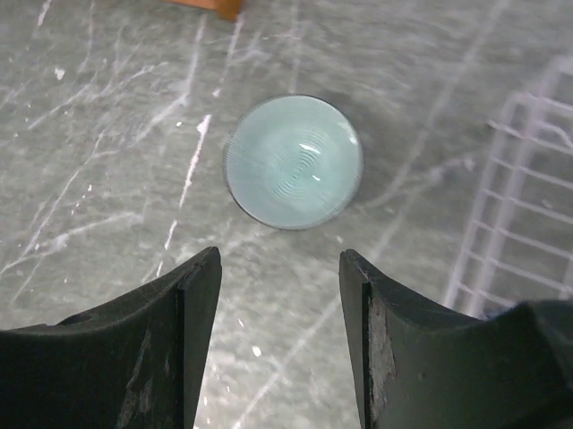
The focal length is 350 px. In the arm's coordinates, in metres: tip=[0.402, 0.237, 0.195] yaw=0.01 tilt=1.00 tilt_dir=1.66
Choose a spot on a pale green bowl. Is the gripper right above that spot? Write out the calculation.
Pale green bowl: pixel (293, 152)
Spot straight below the gripper: (312, 252)
Gap right in the picture ~ -0.017 m
Gap up in the picture ~ 0.092 m
Picture right, in the arm's axes = (cos(yaw), sin(yaw)) = (cos(0.01), sin(0.01)) = (1.000, 0.010)
Picture up, in the arm's axes = (-sin(yaw), cos(yaw)) = (-0.010, 1.000)
Move = gap right * picture right + gap up * picture up = -0.017 * (1.000, 0.010) + 0.092 * (-0.010, 1.000) = (-0.018, 0.092) m
Goal = tip + move = (0.402, 0.237) + (-0.018, 0.092) = (0.384, 0.329) m
Length of the move = sqrt((-0.018)**2 + 0.092**2) = 0.094 m
Lined up (within 0.02 m)? 0.094 >= 0.02, so no
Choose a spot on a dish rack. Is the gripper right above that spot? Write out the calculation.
Dish rack: pixel (516, 252)
Spot straight below the gripper: (312, 252)
Gap right in the picture ~ 0.186 m
Gap up in the picture ~ 0.000 m
Picture right, in the arm's axes = (cos(yaw), sin(yaw)) = (cos(0.01), sin(0.01)) = (1.000, 0.010)
Picture up, in the arm's axes = (-sin(yaw), cos(yaw)) = (-0.010, 1.000)
Move = gap right * picture right + gap up * picture up = 0.186 * (1.000, 0.010) + 0.000 * (-0.010, 1.000) = (0.186, 0.002) m
Goal = tip + move = (0.402, 0.237) + (0.186, 0.002) = (0.588, 0.239) m
Length of the move = sqrt(0.186**2 + 0.002**2) = 0.186 m
Lined up (within 0.02 m)? 0.186 >= 0.02, so no
